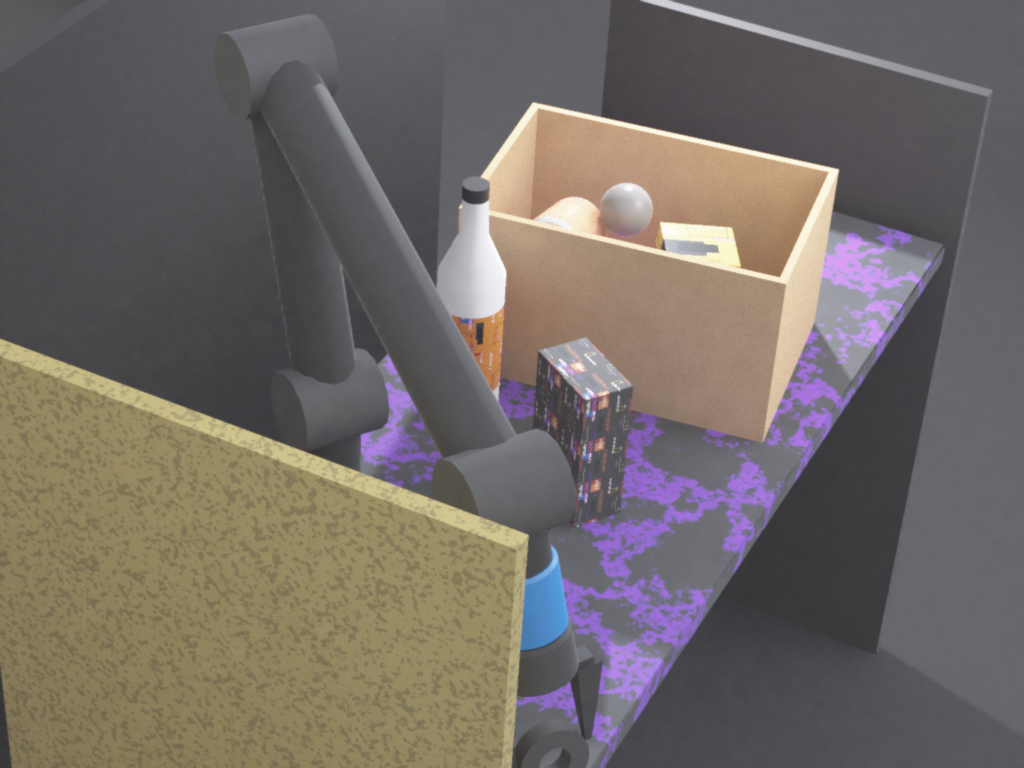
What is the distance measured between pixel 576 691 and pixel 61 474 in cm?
49.7

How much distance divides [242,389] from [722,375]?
69.7 cm

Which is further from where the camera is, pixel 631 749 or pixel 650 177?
pixel 631 749

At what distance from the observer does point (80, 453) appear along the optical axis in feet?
6.339

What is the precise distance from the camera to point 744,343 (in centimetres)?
255.1

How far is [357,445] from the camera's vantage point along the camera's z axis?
7.665ft

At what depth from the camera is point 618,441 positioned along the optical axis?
2.437m

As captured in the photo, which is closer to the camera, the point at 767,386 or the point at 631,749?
the point at 767,386

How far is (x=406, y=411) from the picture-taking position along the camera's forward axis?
2.632 metres

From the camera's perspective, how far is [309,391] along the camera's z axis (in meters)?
2.268

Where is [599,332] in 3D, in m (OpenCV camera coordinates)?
(0.100, -0.059, 2.609)

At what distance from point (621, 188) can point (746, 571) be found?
0.985 m

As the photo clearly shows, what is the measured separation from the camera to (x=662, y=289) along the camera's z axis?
8.356ft

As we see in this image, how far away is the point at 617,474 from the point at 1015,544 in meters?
1.400

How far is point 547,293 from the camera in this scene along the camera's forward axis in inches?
102.48

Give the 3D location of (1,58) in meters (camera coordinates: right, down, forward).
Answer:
(-0.510, -0.325, 2.284)

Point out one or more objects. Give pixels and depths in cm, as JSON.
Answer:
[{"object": "box", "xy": [586, 423], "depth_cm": 239.6}]

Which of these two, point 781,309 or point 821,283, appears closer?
point 781,309
